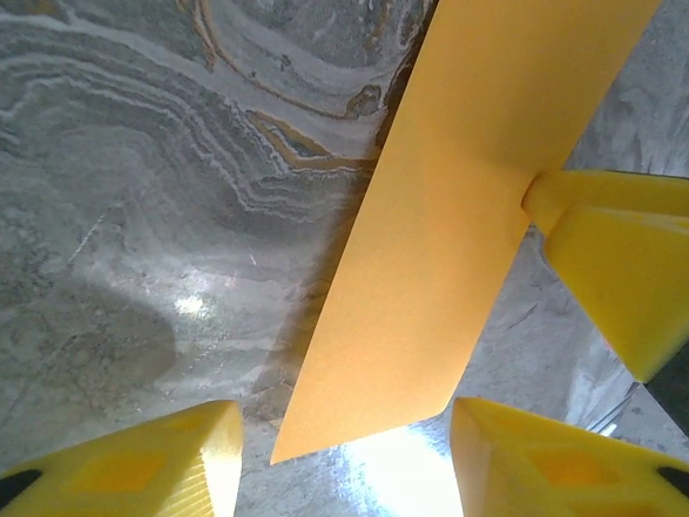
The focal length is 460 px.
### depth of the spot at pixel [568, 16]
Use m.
About 0.133 m

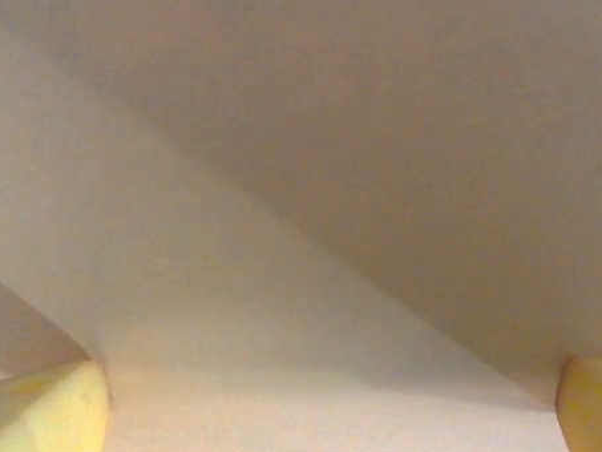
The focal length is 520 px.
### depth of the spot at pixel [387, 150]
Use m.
About 0.077 m

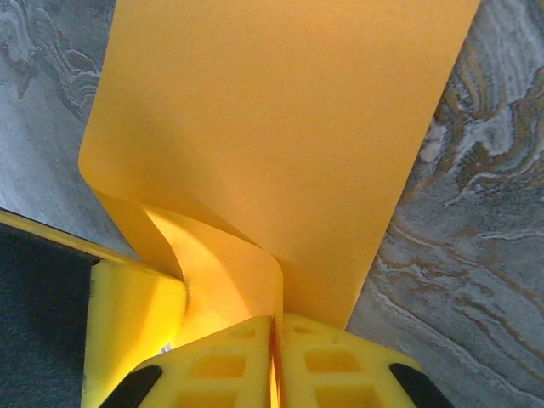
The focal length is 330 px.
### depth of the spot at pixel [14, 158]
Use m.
About 0.146 m

